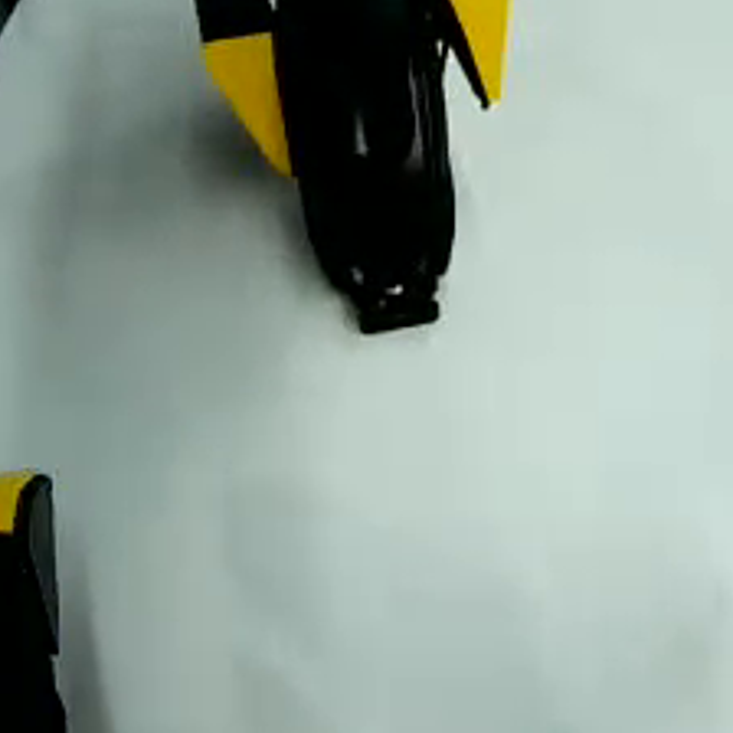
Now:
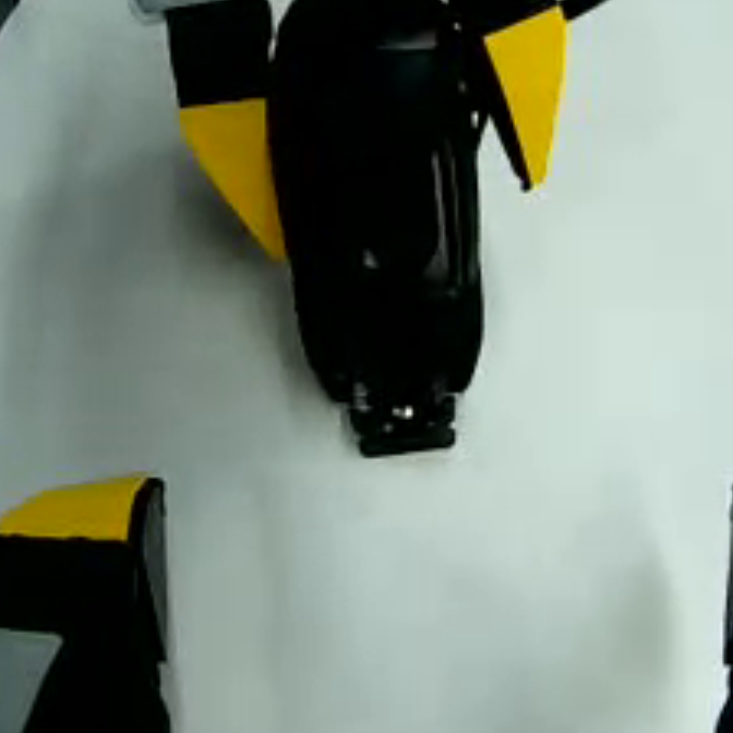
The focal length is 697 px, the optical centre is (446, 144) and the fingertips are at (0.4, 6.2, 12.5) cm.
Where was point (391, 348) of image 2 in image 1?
[379, 231]
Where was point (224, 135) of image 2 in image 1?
[239, 64]
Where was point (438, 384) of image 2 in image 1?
[421, 265]
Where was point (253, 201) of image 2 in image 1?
[263, 117]
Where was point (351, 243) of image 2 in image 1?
[345, 132]
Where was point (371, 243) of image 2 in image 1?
[362, 128]
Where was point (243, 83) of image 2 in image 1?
[254, 21]
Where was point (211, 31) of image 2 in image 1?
out of view
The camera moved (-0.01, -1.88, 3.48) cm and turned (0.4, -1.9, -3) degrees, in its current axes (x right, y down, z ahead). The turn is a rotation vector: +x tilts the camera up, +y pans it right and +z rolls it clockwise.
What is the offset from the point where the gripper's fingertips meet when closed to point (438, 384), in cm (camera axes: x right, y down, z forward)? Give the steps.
Same point in image 1: (421, 265)
Lens distortion: too large to triangulate
Depth by eye ≈ 15.7 cm
Right of the camera ≈ -0.2 cm
Down from the camera ≈ 5.6 cm
Offset = (right, down, depth) - fingertips = (-0.2, 5.6, 15.7) - (0.4, 6.2, 12.5) = (-0.6, -0.6, 3.2) cm
Is that point where the fingertips would close? no
